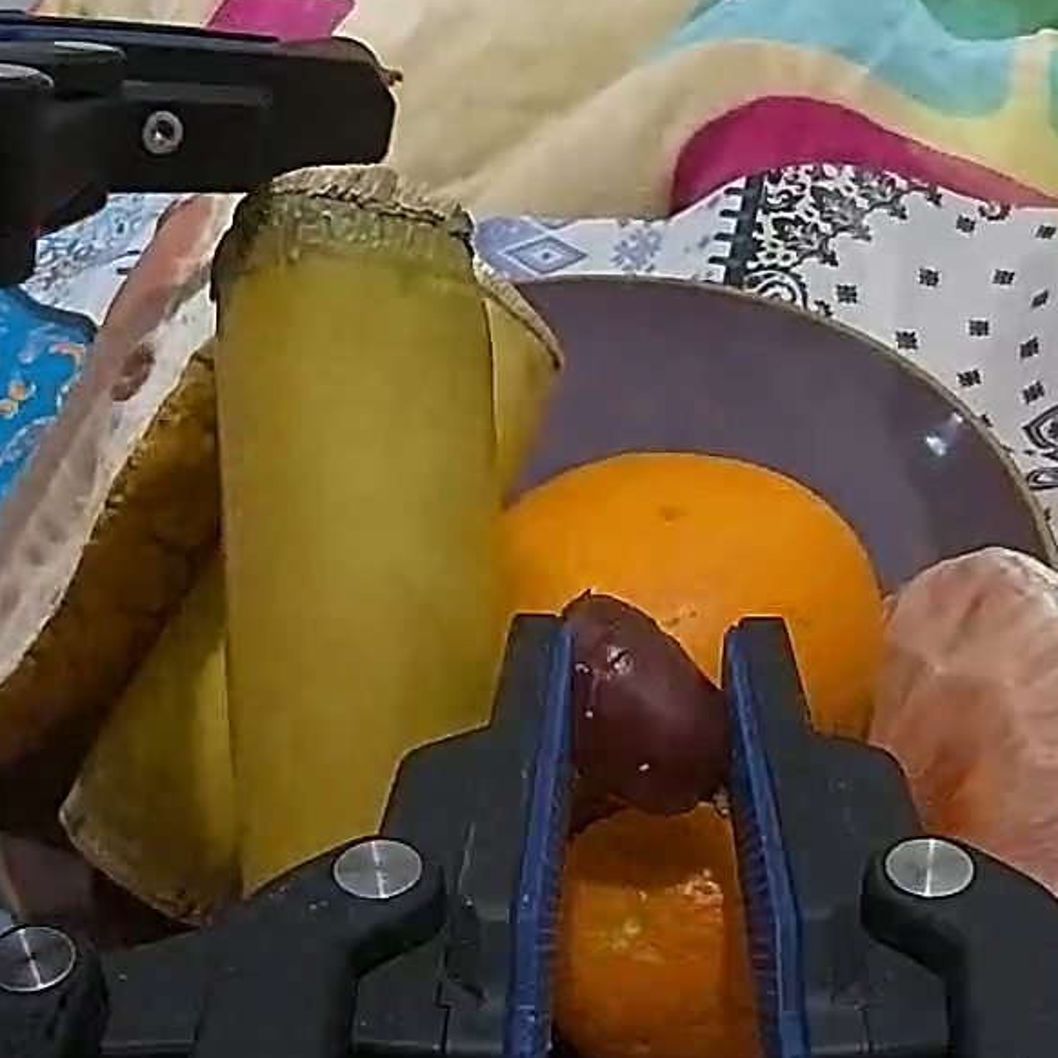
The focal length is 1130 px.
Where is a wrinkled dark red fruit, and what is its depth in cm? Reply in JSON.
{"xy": [649, 717], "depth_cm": 10.9}
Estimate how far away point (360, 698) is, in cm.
12.1
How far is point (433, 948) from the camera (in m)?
0.073
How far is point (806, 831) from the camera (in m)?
0.082
